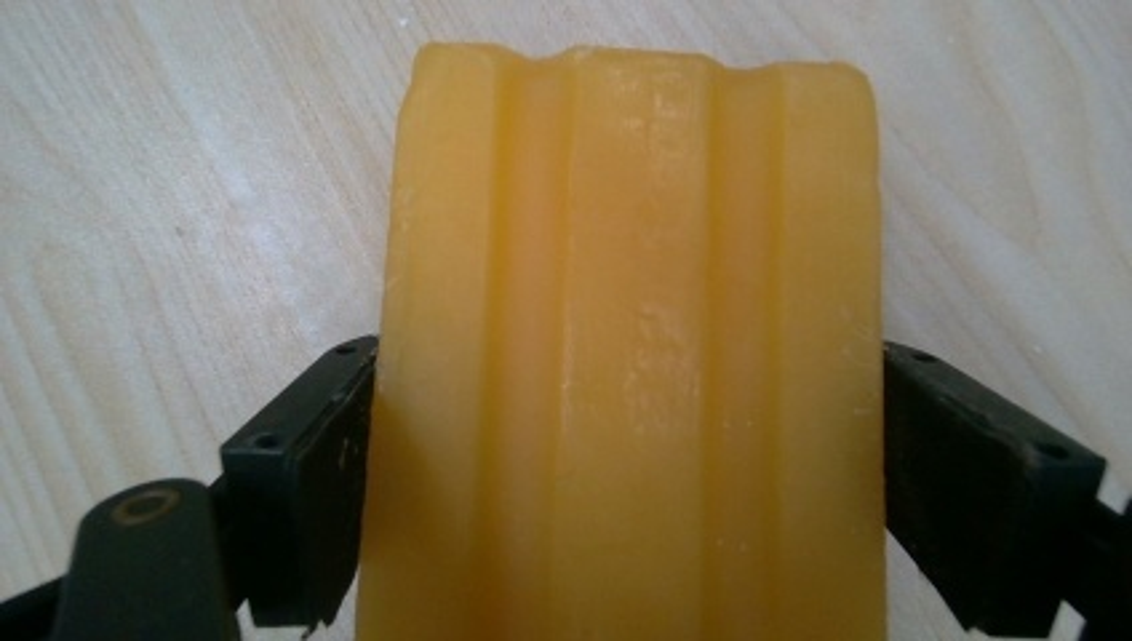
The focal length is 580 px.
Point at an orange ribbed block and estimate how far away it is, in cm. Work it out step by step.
Location: (626, 487)
Edge pixels: (383, 343), (879, 343)
Size in the image = 879 − 383 = 496 px
Real size ≈ 6.7 cm
Distance = focal length × real size / size in the image = 580 × 6.7 / 496 = 7.8 cm
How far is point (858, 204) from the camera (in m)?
0.08
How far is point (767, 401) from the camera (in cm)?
7.6
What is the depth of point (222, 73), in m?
0.12
